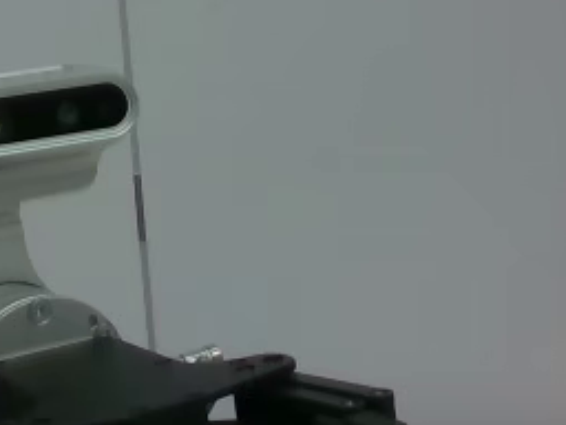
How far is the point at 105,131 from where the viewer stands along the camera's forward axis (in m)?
0.47

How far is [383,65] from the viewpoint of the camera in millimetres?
878

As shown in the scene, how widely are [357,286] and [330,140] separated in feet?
0.32

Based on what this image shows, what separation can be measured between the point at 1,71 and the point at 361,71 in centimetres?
23.3

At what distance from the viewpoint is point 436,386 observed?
907 millimetres

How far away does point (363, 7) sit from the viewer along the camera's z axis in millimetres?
871

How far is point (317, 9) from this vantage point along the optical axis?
2.832ft

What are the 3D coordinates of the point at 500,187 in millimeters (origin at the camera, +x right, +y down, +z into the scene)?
(142, -18, 904)

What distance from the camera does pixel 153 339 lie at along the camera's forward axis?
85.8 centimetres

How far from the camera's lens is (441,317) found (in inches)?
35.56

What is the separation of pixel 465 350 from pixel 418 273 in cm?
6.0

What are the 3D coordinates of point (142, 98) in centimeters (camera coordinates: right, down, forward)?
(-8.8, -7.2, 84.1)

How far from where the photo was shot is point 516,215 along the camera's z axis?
90.8 cm

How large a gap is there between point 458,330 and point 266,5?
249 mm

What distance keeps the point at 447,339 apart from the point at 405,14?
0.705ft

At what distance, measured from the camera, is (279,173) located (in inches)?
34.19

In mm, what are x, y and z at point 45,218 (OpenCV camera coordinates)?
(-149, 4, 834)
